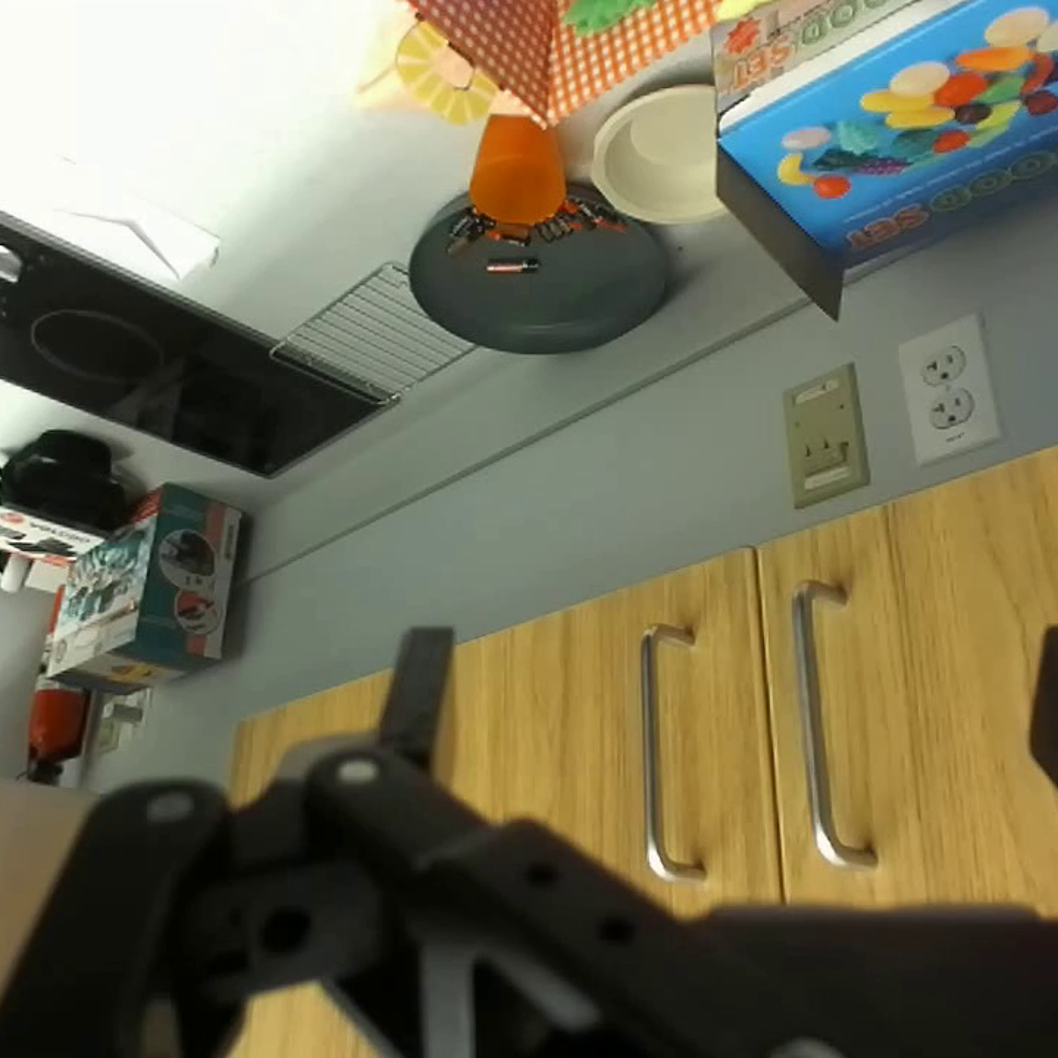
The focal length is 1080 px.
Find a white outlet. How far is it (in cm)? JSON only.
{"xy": [944, 357], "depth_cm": 85.6}
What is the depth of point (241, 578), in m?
1.586
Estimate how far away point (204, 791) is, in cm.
11.1
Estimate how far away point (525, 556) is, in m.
1.161
